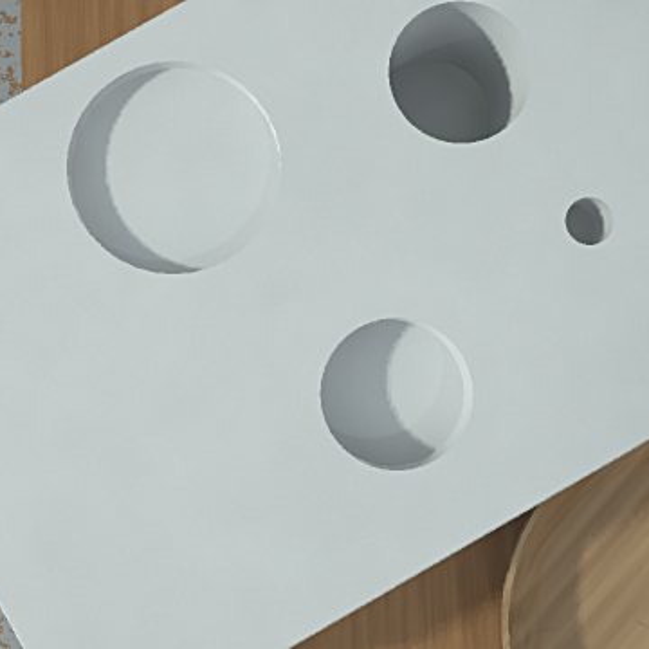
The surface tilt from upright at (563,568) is 90°.
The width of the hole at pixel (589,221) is 11 mm.
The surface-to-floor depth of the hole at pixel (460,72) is 45 mm.
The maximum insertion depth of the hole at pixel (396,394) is 11 mm.
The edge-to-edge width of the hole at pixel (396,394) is 35 mm.
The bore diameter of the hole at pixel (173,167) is 50 mm.
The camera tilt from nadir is 4°.
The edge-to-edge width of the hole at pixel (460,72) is 34 mm.
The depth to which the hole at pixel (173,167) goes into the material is 5 mm.
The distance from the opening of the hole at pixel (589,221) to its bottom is 13 mm.
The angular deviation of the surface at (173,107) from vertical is 90°.
